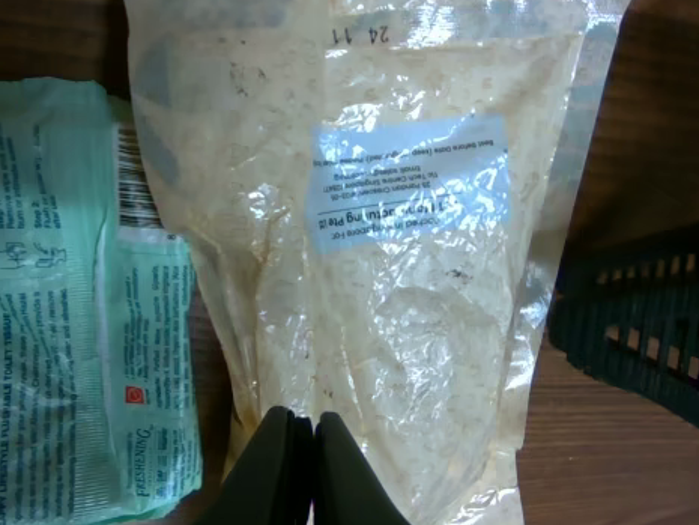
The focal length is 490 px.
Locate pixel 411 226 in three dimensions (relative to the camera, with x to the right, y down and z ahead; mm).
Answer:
(17, -10, 144)

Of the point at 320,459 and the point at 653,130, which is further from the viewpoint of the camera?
the point at 653,130

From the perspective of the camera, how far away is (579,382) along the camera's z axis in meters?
0.25

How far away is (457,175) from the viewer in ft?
0.47

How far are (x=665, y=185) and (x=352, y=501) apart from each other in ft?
0.74

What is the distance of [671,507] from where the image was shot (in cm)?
32.9

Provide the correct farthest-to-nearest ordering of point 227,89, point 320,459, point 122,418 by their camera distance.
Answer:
point 122,418 → point 227,89 → point 320,459

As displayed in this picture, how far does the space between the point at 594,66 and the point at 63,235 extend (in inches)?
6.32

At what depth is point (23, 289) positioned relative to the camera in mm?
108

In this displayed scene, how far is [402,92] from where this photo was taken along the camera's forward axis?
0.14m

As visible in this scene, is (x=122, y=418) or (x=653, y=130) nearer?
(x=122, y=418)

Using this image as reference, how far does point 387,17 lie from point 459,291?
8.1 centimetres

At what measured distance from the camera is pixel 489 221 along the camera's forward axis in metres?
0.15

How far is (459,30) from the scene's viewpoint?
14.0 cm

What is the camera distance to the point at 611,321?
177 mm

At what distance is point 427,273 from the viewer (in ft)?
0.49

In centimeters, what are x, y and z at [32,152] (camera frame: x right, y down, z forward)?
(-7.3, -2.5, 10.6)

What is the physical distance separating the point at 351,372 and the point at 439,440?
0.04 meters

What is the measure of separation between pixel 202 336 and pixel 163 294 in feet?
0.13

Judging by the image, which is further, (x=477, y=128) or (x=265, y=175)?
(x=477, y=128)

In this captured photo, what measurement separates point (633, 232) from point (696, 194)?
0.127 ft

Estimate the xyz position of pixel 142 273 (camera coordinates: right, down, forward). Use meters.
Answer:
(-0.053, 0.003, 0.120)

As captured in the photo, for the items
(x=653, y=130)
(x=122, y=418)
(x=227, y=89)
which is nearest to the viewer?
(x=227, y=89)
